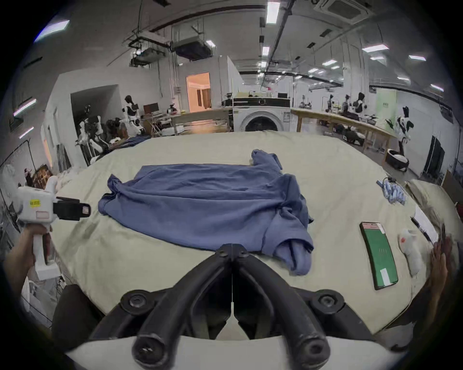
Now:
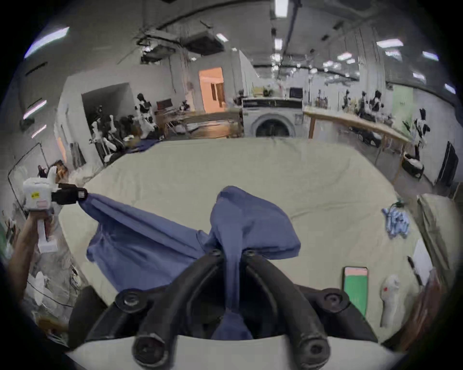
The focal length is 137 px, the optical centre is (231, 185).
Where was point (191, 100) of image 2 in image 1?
[177, 105]
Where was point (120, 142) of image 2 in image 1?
[106, 144]
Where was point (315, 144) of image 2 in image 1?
[305, 134]
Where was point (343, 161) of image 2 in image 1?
[333, 148]
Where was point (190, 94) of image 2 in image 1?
[176, 98]
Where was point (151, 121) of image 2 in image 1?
[138, 124]
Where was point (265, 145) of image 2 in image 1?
[257, 136]
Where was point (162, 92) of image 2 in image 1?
[150, 96]
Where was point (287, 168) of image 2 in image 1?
[282, 151]
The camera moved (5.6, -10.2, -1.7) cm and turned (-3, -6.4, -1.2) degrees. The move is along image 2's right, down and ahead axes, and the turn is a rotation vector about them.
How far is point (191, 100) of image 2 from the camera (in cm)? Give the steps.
Same point in image 1: (177, 105)
Lens distortion: too large to triangulate
Depth ≈ 537.9 cm
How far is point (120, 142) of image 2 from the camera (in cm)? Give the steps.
Same point in image 1: (106, 144)
Lens distortion: too large to triangulate
Depth ≈ 228.9 cm
